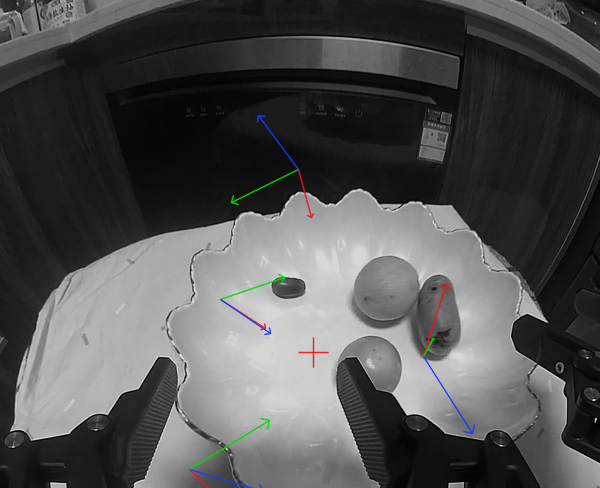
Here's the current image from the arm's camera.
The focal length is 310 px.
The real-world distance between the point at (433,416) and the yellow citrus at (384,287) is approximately 11 cm.
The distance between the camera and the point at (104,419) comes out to 6 cm.
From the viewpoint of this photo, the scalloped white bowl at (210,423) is 15 cm away.
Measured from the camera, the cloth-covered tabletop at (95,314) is 26 cm away.
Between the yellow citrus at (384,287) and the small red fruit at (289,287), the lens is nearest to the yellow citrus.
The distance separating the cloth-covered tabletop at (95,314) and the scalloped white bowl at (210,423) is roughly 20 cm.
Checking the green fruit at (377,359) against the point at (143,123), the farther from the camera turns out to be the point at (143,123).
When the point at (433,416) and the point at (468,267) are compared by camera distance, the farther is the point at (468,267).
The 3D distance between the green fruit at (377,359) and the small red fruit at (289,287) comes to 11 cm.
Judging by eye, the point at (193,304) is 21 cm from the camera.
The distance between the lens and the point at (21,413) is 16 cm.
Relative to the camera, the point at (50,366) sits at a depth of 20 cm.
